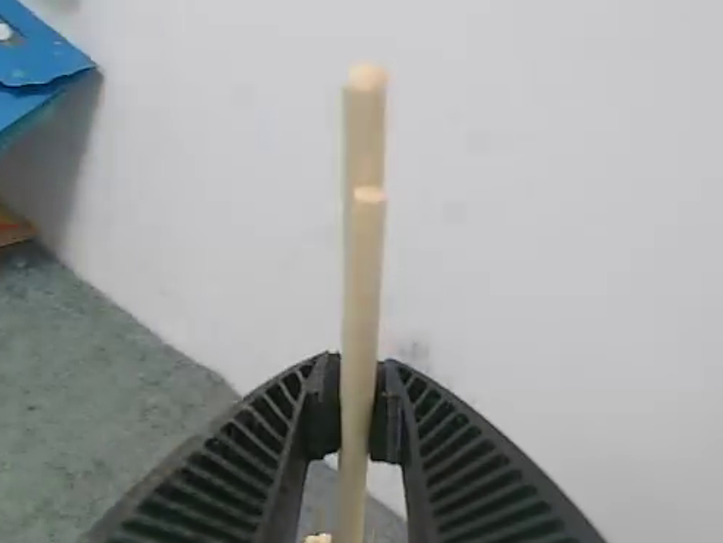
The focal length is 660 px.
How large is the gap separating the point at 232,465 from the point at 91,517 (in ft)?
1.248

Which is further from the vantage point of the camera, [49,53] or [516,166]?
[49,53]

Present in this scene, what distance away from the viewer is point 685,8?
1.135 feet

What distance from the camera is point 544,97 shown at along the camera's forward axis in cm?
39.7

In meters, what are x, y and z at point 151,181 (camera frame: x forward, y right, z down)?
(0.569, -0.175, -0.076)

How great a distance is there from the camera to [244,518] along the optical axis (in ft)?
0.290

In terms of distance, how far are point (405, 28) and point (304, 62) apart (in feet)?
0.270

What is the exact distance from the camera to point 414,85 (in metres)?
0.435

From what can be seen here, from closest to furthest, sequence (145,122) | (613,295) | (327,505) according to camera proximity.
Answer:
1. (613,295)
2. (327,505)
3. (145,122)

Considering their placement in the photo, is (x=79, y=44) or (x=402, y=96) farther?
(x=79, y=44)

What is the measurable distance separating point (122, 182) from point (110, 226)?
0.047 m

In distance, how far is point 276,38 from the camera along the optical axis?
474mm

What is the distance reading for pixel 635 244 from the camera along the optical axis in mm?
395

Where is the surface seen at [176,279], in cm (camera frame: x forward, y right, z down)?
(59.0, -16.0, 0.7)

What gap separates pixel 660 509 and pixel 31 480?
0.406m

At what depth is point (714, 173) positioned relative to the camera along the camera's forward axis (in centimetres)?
36.3

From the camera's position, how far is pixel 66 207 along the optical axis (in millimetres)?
627

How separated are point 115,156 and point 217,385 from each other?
214mm

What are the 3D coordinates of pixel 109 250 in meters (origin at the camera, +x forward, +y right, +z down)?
(0.617, -0.227, -0.020)

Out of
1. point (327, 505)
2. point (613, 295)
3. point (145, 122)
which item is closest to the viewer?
point (613, 295)

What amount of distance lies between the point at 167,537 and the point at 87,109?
1.840 feet

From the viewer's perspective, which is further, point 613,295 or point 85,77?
point 85,77

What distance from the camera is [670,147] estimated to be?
0.370m
